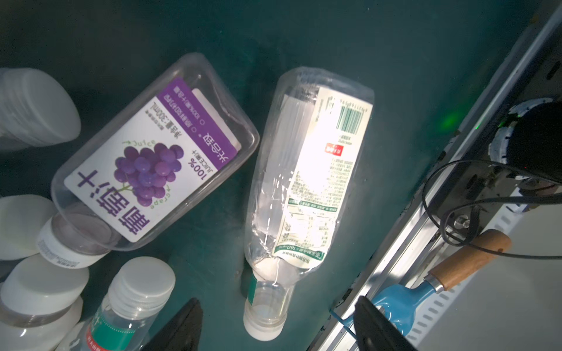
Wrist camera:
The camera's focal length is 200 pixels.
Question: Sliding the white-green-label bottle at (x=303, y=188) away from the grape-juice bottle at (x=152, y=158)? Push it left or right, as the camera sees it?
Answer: Right.

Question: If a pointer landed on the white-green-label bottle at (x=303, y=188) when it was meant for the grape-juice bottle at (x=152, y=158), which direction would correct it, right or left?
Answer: Left.

